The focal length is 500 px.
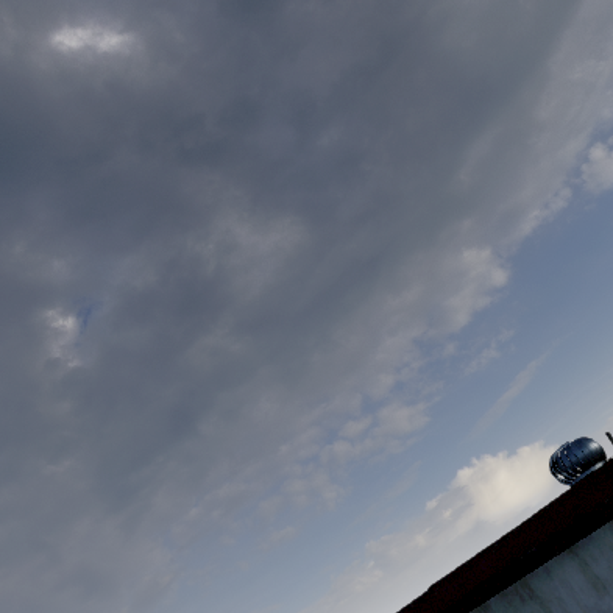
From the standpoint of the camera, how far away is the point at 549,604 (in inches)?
156

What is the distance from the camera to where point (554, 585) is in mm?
3951

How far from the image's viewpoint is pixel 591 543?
3.79 metres

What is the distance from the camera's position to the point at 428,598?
4.55 metres

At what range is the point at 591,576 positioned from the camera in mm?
3787

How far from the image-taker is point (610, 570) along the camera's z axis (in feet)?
12.2
